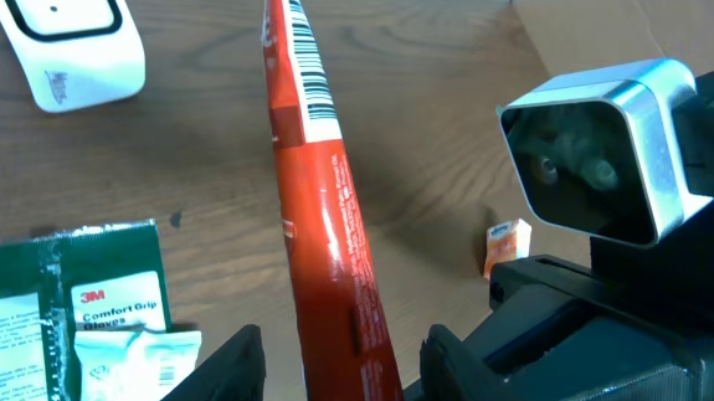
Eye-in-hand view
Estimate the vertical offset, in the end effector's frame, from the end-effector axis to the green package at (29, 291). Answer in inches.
The up/down offset of the green package at (29, 291) from the tool axis, in gripper coordinates, is 4.3 inches down.
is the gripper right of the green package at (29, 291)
Yes
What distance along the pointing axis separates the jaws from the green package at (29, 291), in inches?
The approach-axis offset between the TCP and the green package at (29, 291) is 6.2 inches.
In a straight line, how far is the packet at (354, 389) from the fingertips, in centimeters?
Right now, the packet at (354, 389) is 1.6 centimeters from the gripper tips.
